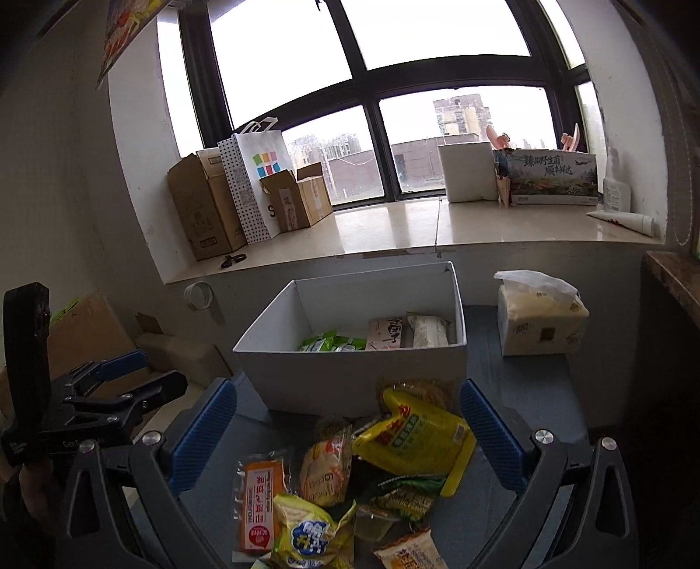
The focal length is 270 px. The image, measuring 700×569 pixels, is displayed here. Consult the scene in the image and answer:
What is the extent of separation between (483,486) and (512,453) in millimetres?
223

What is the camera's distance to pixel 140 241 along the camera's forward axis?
0.767 meters

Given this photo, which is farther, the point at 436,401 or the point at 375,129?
the point at 375,129

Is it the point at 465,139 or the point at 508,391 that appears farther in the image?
the point at 465,139

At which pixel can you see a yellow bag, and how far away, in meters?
(414, 438), 0.232 meters

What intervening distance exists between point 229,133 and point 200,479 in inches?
53.09

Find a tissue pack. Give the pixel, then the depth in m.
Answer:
(540,317), 0.295 m

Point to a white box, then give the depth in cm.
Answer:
(350, 372), 28.8 cm

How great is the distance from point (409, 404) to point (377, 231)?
1.526ft

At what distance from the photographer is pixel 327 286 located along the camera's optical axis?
483 millimetres

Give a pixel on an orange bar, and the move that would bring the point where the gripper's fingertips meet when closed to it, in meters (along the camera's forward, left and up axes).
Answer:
(260, 504), offset (0.102, 0.096, -0.190)

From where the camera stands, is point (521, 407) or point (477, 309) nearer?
point (521, 407)

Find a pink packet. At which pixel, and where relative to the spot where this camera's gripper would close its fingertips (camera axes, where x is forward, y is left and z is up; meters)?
(387, 334), offset (0.308, -0.070, -0.014)

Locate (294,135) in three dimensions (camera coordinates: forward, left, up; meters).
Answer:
(0.959, 0.210, 0.704)

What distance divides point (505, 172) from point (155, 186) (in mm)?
1168

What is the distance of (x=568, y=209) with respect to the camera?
488 mm

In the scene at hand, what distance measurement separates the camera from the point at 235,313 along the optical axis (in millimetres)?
745

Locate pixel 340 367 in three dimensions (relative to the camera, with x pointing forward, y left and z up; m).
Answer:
(0.288, 0.005, -0.069)

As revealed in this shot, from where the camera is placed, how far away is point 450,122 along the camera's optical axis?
75.8 cm

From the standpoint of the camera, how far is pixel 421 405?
0.251 metres

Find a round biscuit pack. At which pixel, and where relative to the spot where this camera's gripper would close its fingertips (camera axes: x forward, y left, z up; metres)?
(326, 466), offset (0.096, 0.019, -0.122)

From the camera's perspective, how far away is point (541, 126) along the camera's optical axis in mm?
619

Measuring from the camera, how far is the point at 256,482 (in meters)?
0.259
